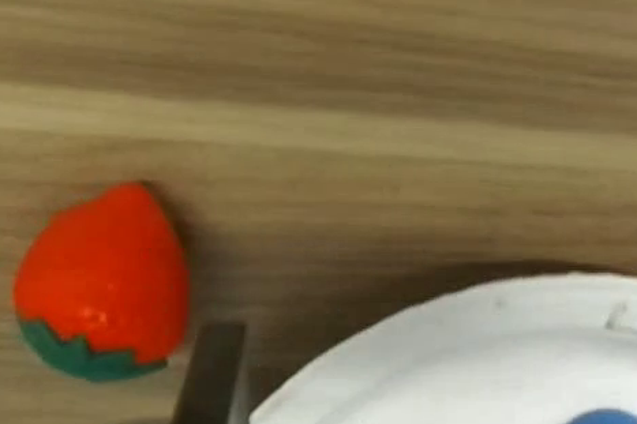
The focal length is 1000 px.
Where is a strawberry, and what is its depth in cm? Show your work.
Position in the image: (105, 277)
Edge pixels: (75, 204), (132, 378)
Size in the image = sqrt((132 - 75)**2 + (378 - 204)**2) = 183 px
True size ~ 4.6 cm
Depth = focal length * true size / size in the image = 1000 * 4.6 / 183 = 25.1 cm
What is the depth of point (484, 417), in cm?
30.2
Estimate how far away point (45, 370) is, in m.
0.288
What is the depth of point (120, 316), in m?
0.236
